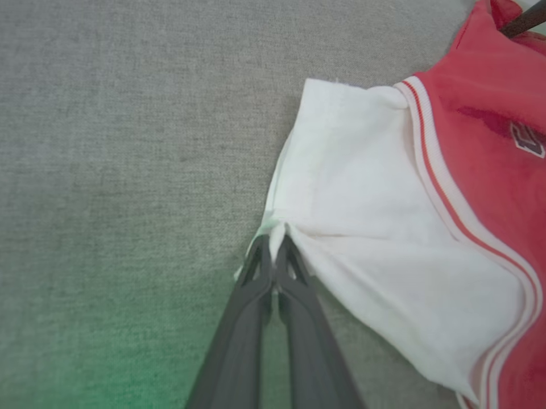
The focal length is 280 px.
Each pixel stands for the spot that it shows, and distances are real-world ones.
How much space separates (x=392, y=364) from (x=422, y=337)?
0.015m

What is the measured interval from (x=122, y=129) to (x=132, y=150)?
1.0 cm

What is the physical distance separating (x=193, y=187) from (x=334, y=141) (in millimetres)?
60

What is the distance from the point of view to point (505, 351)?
10.5cm

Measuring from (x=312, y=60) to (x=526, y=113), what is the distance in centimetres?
11.2

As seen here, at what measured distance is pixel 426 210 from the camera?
117mm

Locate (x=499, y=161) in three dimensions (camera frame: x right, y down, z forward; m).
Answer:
(0.113, -0.022, 0.134)

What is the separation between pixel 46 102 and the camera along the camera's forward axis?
108mm

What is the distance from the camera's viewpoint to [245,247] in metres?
0.106

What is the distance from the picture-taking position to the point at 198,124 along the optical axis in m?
0.117

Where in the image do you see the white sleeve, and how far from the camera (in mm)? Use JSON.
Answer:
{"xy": [371, 199], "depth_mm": 113}

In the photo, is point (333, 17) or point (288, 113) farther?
point (333, 17)

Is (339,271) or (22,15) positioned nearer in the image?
(339,271)

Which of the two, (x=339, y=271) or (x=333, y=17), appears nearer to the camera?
(x=339, y=271)

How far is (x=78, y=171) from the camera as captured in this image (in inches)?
4.01

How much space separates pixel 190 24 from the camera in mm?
136

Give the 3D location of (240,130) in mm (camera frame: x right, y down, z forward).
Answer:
(-14, -32, 120)

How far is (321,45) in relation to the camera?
148 mm
